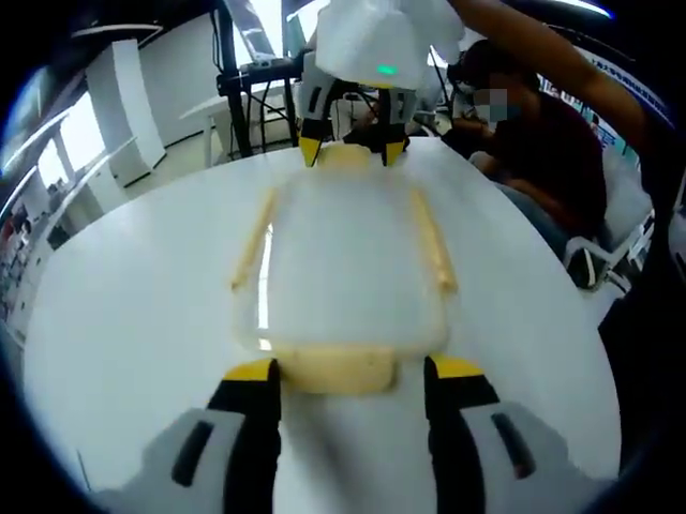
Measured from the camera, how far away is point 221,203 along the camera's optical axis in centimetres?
23.2

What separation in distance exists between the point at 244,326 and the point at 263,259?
0.058m

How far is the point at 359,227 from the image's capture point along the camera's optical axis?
19.4cm

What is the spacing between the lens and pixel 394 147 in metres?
0.215

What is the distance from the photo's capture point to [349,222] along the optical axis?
19.9cm

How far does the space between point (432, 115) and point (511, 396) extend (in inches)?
58.50

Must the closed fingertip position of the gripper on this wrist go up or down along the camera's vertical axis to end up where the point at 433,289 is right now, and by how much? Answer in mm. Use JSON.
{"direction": "up", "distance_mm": 26}

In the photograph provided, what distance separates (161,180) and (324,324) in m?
3.276

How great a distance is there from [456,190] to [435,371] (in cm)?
21.3

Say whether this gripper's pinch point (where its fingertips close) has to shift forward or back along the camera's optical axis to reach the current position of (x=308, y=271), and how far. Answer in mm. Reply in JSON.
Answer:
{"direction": "forward", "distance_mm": 41}

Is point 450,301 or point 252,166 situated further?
point 252,166

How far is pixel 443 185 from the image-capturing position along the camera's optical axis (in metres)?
0.240

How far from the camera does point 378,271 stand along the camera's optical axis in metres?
0.164

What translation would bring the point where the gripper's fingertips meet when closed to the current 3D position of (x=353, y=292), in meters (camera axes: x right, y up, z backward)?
(0.006, 0.025, -0.029)

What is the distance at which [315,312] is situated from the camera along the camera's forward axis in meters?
0.144

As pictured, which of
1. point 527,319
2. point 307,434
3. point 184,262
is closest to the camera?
point 307,434

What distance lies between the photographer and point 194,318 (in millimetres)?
139

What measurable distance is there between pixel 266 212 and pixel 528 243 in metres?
0.273

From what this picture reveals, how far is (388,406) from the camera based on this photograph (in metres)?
0.104

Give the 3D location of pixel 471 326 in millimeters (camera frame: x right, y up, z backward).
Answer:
(84, -48, -133)

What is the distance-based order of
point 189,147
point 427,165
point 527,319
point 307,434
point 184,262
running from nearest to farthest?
point 307,434
point 527,319
point 184,262
point 427,165
point 189,147

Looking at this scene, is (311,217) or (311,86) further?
(311,217)

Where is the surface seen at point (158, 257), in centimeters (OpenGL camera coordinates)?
(-20.6, -0.2, -18.1)

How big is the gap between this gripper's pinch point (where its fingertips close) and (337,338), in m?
0.009

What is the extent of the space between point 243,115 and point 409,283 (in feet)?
1.821

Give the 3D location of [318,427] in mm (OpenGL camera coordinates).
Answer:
(-16, -95, -97)

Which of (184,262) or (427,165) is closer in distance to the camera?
(184,262)
